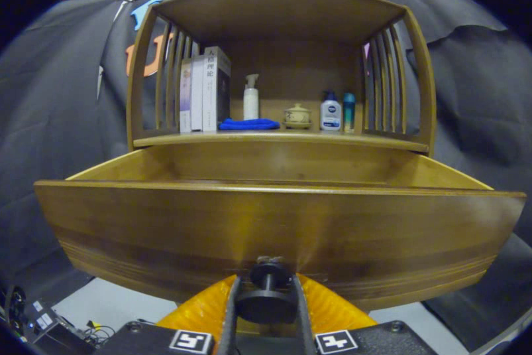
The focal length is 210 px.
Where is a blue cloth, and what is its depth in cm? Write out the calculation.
Location: (260, 124)
Edges: (220, 124), (279, 124)
Size in the image = 279 - 220 = 59 px
Physical size ≈ 14.7 cm
Distance = focal length * physical size / size in the image = 210 * 14.7 / 59 = 52.3 cm
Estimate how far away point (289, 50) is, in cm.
53.7
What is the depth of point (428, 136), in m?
0.287
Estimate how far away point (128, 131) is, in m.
0.313
